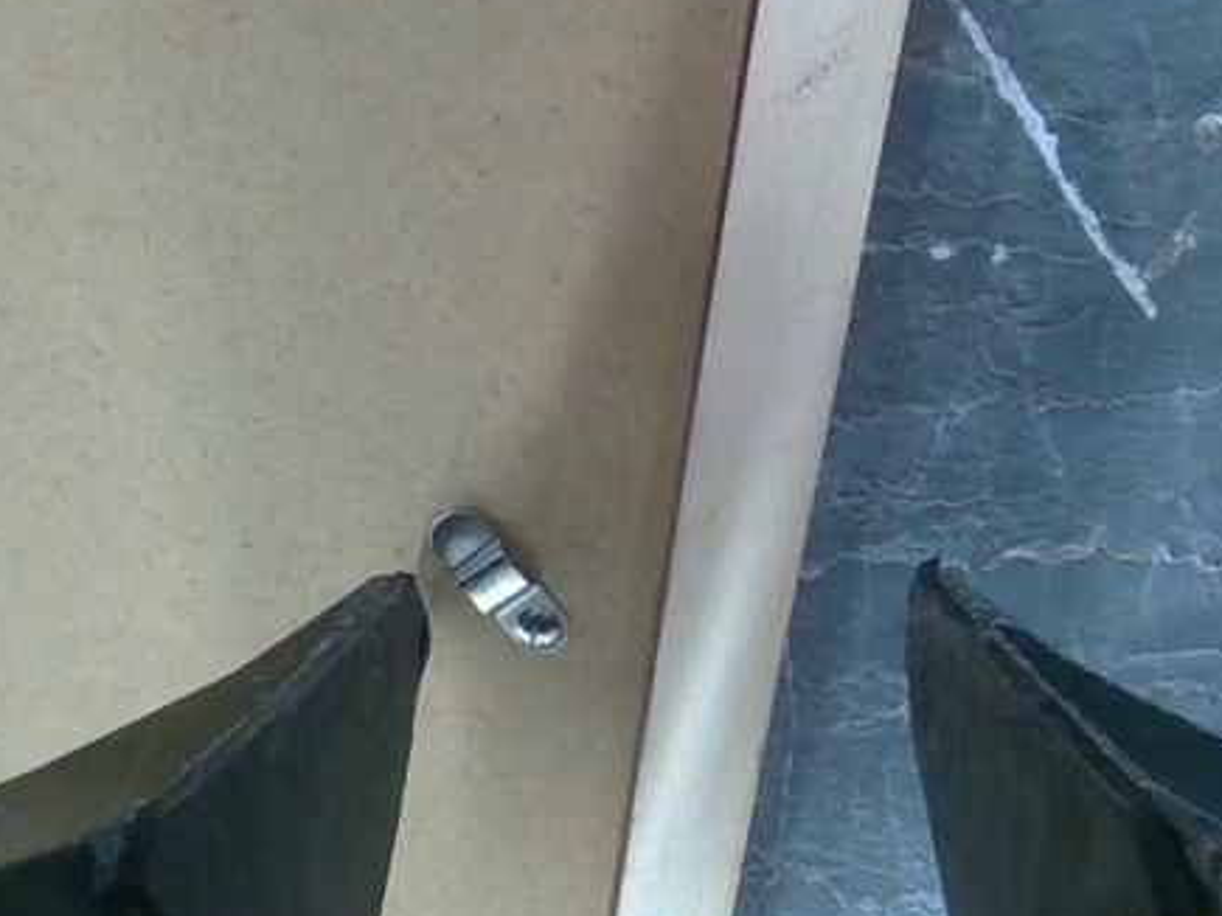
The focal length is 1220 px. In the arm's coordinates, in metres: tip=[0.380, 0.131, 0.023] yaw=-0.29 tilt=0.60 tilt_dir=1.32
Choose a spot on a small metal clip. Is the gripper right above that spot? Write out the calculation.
Small metal clip: at (509, 597)
Spot straight below the gripper: (663, 570)
Error right in the image ≈ -0.021 m
Error up in the image ≈ -0.006 m
Image right, in the arm's axes = (cos(yaw), sin(yaw)) = (cos(-0.29), sin(-0.29)) = (0.958, -0.286)
Image up, in the arm's axes = (-sin(yaw), cos(yaw)) = (0.286, 0.958)
Move = error right × image right + error up × image up = -0.021 × (0.958, -0.286) + (-0.006) × (0.286, 0.958) = (-0.022, 0.000) m
Goal = tip + move = (0.380, 0.131) + (-0.022, 0.000) = (0.358, 0.131) m
Length of the move = √((-0.022)² + 0.000²) = 0.022 m
Lined up (within 0.02 m)? 0.022 ≥ 0.02, so no
